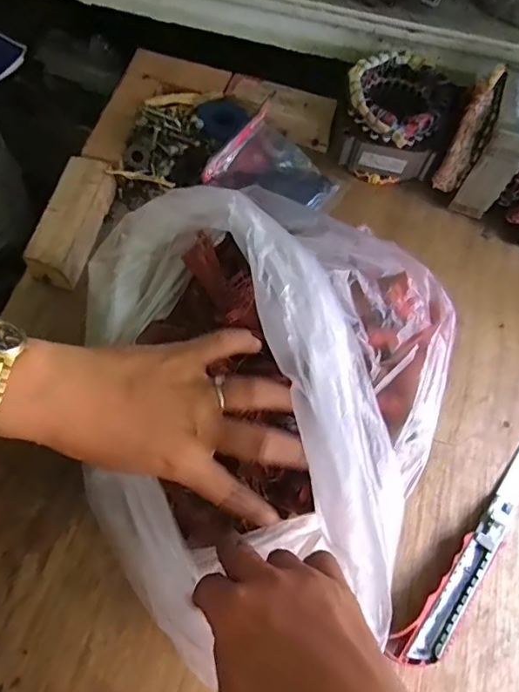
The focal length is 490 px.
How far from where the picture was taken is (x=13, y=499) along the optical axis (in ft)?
1.215

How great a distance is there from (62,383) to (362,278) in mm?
191

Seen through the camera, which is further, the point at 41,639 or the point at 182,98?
the point at 182,98

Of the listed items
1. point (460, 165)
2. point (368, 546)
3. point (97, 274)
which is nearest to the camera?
point (368, 546)

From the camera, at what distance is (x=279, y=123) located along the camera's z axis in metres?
0.520

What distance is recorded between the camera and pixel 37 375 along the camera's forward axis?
24.4 centimetres

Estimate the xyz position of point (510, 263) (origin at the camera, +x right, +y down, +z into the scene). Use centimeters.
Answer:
(25.3, -8.3, 49.3)

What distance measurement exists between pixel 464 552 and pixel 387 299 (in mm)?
206

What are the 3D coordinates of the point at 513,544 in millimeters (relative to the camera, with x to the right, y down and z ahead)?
(198, 155, 381)

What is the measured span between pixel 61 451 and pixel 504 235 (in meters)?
0.461

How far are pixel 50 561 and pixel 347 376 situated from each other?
262mm

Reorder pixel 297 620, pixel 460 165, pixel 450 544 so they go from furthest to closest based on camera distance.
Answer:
pixel 460 165
pixel 450 544
pixel 297 620

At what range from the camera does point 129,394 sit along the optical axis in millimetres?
267

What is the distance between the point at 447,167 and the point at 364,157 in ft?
0.258

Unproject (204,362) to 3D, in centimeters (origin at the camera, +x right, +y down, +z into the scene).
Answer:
(-3.2, 0.9, 28.6)

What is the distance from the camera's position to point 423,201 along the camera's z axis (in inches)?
20.27

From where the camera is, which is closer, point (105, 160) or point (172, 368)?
point (172, 368)

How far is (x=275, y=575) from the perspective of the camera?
0.834 ft

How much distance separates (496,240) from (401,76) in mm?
191

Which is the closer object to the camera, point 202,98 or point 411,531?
point 411,531

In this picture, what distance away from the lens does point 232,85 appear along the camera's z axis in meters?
0.514

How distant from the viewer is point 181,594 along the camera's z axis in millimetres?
300

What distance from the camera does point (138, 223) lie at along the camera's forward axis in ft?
1.041
